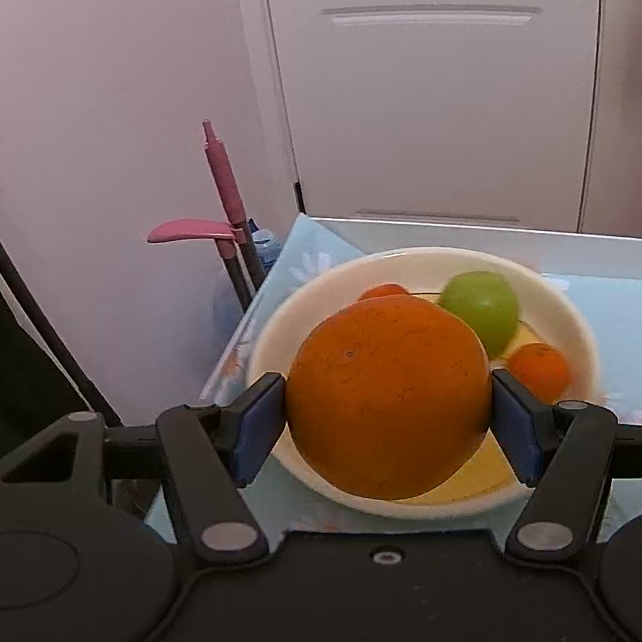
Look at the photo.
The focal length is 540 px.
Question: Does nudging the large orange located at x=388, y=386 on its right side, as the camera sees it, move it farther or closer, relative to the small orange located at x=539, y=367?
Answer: Farther.

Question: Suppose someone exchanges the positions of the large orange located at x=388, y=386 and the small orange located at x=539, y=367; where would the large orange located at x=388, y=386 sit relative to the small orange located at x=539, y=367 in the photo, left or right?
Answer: Right.

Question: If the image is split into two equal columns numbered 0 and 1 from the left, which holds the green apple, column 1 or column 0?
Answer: Column 1.

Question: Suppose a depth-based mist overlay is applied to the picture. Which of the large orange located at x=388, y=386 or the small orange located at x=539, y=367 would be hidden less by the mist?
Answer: The large orange.

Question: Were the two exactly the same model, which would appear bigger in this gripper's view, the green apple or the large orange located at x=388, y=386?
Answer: The large orange.

